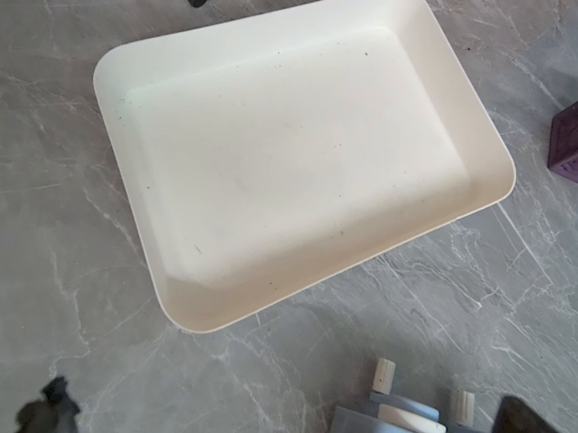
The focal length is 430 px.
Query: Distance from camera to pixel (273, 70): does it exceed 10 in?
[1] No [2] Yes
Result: [2]
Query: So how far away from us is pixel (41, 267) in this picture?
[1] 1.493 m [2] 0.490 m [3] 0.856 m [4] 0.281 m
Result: [4]
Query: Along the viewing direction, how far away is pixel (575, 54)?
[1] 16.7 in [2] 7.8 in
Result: [1]
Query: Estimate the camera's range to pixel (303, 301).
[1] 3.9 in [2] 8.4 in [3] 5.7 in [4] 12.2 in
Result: [4]
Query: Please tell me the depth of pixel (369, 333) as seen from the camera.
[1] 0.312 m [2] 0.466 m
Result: [1]
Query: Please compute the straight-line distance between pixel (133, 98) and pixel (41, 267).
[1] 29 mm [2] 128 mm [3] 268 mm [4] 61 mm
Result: [2]
